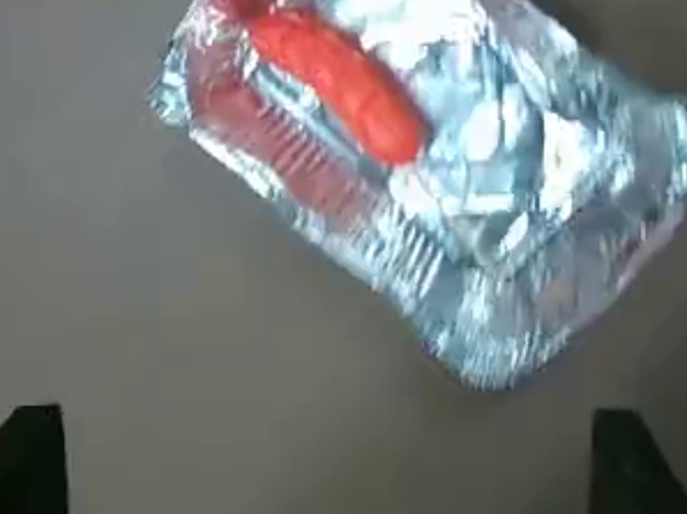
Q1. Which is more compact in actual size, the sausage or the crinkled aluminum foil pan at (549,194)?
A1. sausage

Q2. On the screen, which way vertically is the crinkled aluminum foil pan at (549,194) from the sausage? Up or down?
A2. down

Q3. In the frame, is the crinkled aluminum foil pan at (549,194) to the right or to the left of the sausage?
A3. right

